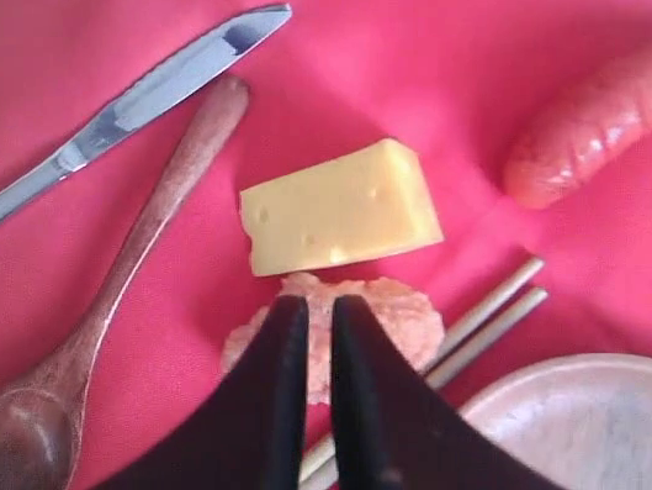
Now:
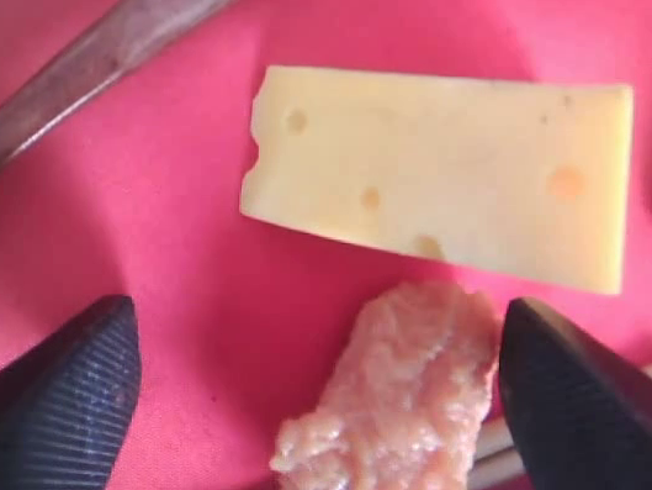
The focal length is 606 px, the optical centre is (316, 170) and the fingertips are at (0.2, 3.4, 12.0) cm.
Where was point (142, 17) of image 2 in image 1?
[164, 193]
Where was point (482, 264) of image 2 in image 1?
[372, 253]
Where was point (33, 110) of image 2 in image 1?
[128, 260]
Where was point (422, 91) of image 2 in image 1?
[312, 175]
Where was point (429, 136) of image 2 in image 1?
[323, 197]
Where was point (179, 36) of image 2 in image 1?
[186, 195]
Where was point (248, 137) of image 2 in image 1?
[244, 234]
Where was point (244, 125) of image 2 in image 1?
[239, 228]
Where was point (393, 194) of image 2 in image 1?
[319, 234]
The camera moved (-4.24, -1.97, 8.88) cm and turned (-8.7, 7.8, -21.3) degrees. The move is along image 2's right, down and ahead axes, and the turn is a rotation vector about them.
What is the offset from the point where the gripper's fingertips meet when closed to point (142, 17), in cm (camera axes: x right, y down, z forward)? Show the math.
Same point in image 1: (164, 193)
Lens distortion: small
With the camera's turn undone = (164, 193) rotated by (8.7, -7.8, 21.3) degrees = (91, 25)
Disparity in x = 91 - 142 = -51 px
Pixels from centre = 91 - 316 = -225 px
Depth = (focal length * move right - pixels from centre * move ahead) / disparity = (606 * (-4.24) - (-225) * 8.88) / (-51) = (-2569.44 - (-1998)) / (-51) = -571.44 / (-51) = 11.2 cm
Right of the camera = (x - centre x) * depth / focal length = (142 - 316) * 11.2 / 606 = -3.2 cm
Down from the camera = (y - centre y) * depth / focal length = (17 - 170) * 11.2 / 606 = -2.8 cm
Offset = (right, down, depth) - fingertips = (-3.2, -2.8, 11.2) - (0.2, 3.4, 12.0) = (-3.4, -6.2, -0.8) cm
Between the fingers? no
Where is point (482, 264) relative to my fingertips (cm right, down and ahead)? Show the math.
Same point in image 1: (372, 253)
Lens distortion: small
With the camera's turn undone = (372, 253) rotated by (8.7, -7.8, 21.3) degrees = (274, 162)
Disparity in x = 274 - 482 = -208 px
Pixels from centre = 274 - 316 = -42 px
Depth = (focal length * move right - pixels from centre * move ahead) / disparity = (606 * (-4.24) - (-42) * 8.88) / (-208) = (-2569.44 - (-372.96)) / (-208) = -2196.48 / (-208) = 10.6 cm
Right of the camera = (x - centre x) * depth / focal length = (482 - 316) * 10.6 / 606 = 2.9 cm
Down from the camera = (y - centre y) * depth / focal length = (264 - 170) * 10.6 / 606 = 1.6 cm
Offset = (right, down, depth) - fingertips = (2.9, 1.6, 10.6) - (0.2, 3.4, 12.0) = (2.7, -1.8, -1.4) cm
Between the fingers? no
